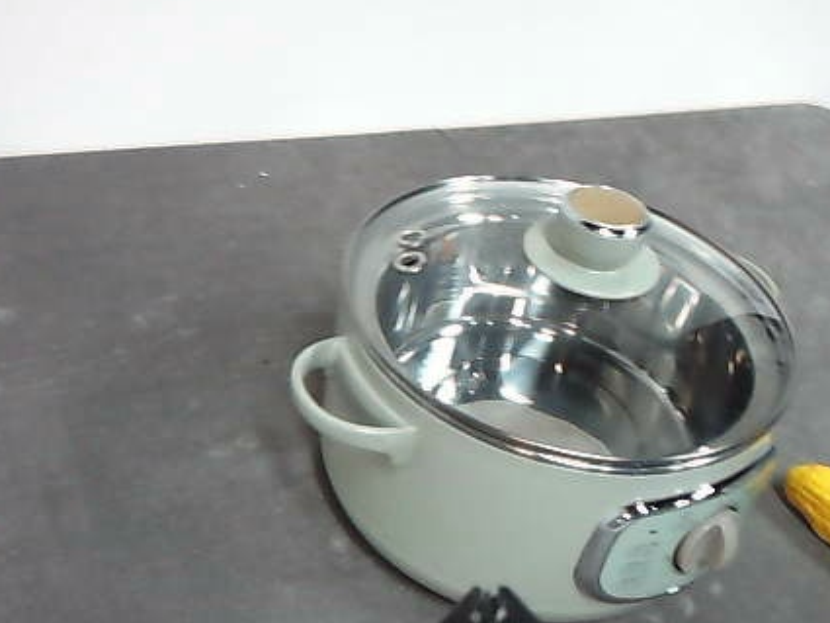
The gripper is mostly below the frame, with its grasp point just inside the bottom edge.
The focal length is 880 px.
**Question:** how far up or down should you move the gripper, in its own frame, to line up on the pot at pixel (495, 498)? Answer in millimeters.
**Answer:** 93 millimeters down

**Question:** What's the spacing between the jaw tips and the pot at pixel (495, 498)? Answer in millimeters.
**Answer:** roughly 264 millimeters

